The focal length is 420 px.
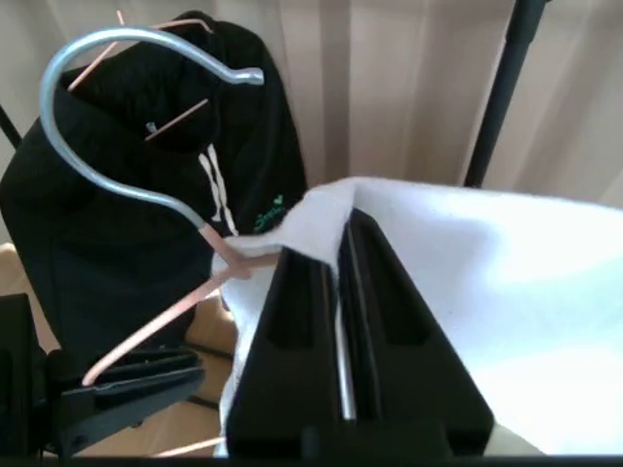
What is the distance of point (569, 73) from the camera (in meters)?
0.652

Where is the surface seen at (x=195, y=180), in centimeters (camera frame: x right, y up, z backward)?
(-16.4, 7.4, -59.9)

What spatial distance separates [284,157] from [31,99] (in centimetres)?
68.0

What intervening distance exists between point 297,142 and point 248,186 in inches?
6.05

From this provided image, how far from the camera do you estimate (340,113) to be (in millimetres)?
756

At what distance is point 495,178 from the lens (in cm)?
82.4

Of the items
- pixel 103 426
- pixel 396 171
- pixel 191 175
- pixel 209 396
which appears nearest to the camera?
pixel 103 426

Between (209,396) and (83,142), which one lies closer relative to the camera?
(83,142)

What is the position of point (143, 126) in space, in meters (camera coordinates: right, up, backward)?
(-0.227, 0.145, -0.569)

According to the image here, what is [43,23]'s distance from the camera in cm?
83.3

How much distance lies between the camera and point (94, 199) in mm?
514

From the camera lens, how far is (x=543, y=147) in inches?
29.66

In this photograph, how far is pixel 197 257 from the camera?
0.706 meters

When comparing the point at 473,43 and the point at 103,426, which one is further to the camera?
the point at 473,43

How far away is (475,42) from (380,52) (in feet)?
0.447

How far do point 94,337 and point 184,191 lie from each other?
27.8 centimetres

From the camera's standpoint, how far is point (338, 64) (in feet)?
2.393

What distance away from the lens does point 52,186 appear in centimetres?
47.6

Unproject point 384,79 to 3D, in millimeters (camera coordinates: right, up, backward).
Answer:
(120, 251, -699)

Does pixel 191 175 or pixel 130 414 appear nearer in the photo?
pixel 130 414

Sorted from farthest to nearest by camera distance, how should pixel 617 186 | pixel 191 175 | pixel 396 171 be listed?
pixel 396 171
pixel 617 186
pixel 191 175

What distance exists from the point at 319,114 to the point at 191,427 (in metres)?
1.001

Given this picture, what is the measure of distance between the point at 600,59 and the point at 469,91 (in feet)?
0.582
